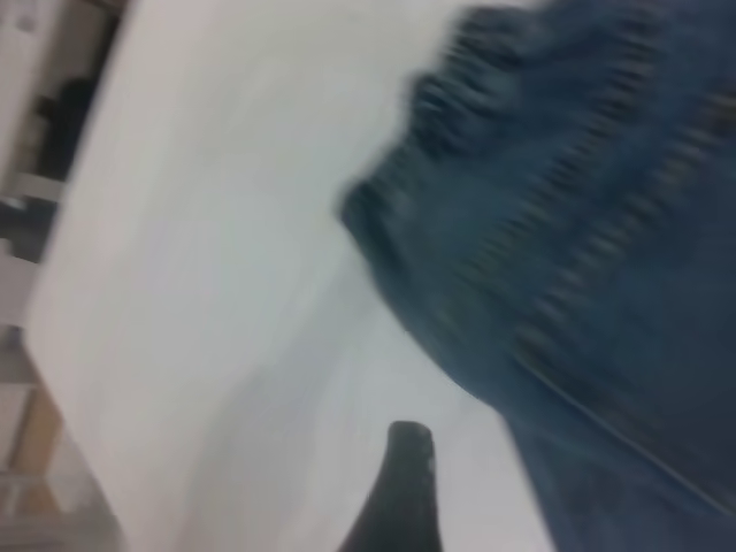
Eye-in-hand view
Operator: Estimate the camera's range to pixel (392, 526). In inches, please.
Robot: 3.6 inches
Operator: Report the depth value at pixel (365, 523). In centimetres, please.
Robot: 9.1 centimetres
